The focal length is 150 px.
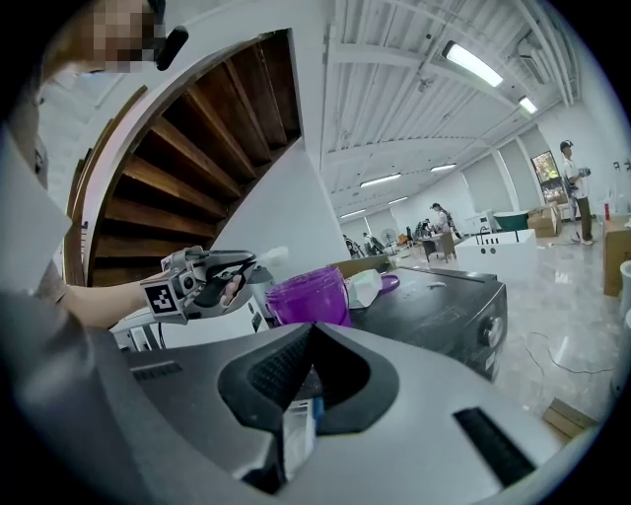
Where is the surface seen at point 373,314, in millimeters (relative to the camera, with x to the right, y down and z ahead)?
(156, 175, 375)

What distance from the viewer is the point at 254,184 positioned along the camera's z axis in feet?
5.124

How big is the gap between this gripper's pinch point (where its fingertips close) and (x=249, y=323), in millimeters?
537

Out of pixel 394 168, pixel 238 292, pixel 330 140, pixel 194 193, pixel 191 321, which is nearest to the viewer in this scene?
pixel 238 292

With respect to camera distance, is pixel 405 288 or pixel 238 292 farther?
pixel 405 288

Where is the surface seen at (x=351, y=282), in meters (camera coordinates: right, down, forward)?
(0.118, 0.107, 0.482)

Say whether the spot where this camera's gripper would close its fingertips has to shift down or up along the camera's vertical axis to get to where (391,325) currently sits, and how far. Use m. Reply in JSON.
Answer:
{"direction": "down", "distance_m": 0.114}

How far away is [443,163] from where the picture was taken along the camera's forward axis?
314.5 centimetres

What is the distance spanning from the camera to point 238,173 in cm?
134.5

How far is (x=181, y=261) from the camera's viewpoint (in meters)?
0.185

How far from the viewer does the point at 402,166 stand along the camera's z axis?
323.4cm

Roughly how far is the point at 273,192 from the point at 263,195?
4.62 inches

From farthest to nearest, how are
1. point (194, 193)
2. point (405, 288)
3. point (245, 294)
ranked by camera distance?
point (194, 193) > point (245, 294) > point (405, 288)

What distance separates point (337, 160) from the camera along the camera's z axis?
232.9cm

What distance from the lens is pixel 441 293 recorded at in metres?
0.316

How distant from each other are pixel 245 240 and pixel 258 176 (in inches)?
29.74

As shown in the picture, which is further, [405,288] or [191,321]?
[405,288]

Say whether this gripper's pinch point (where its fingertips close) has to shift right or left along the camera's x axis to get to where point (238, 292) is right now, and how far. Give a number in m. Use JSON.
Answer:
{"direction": "left", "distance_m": 0.121}

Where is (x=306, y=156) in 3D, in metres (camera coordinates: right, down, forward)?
(-0.124, -1.169, 1.666)

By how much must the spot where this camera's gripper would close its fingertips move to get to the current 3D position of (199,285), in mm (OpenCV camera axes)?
(-173, 1, 86)

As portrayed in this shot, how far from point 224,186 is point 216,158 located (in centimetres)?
28.3

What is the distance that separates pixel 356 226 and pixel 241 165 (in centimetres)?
340.1

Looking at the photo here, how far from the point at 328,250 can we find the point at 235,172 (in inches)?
51.35

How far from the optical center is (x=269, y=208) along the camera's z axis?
1.595m

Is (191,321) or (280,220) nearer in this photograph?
(191,321)

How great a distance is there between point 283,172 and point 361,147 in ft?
5.399

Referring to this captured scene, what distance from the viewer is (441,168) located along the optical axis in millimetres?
3170
